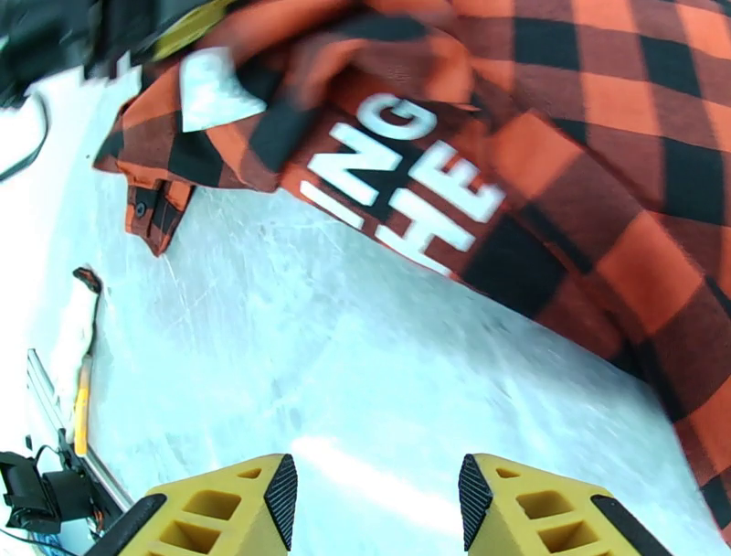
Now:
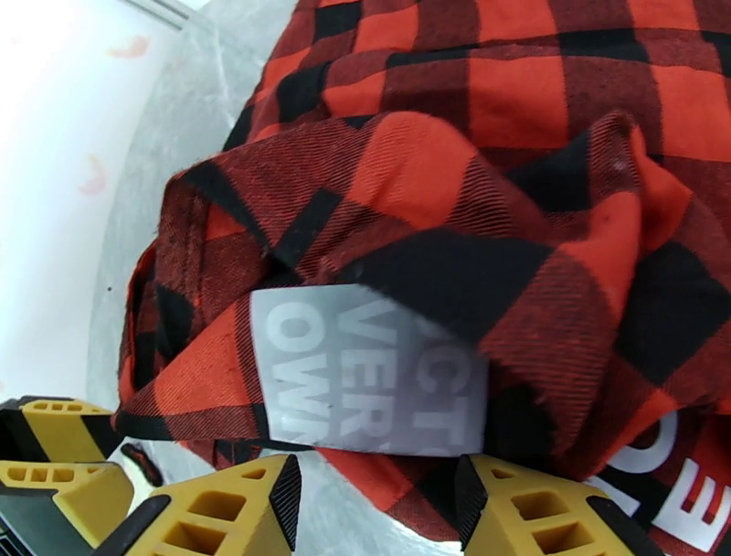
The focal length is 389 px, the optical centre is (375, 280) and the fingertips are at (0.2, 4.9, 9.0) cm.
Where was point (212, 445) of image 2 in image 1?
[150, 218]
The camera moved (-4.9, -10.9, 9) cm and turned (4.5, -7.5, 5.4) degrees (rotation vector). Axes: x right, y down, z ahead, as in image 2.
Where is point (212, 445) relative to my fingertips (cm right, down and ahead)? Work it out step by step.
Match in image 1: (150, 218)
Lens distortion: too large to triangulate
Estimated depth ≈ 19.5 cm
Right of the camera ≈ -9.5 cm
Down from the camera ≈ 9.7 cm
Offset = (right, down, depth) - fingertips = (-9.5, 9.7, 19.5) - (0.2, 4.9, 9.0) = (-9.7, 4.8, 10.5) cm
Is that point where the fingertips would close? no
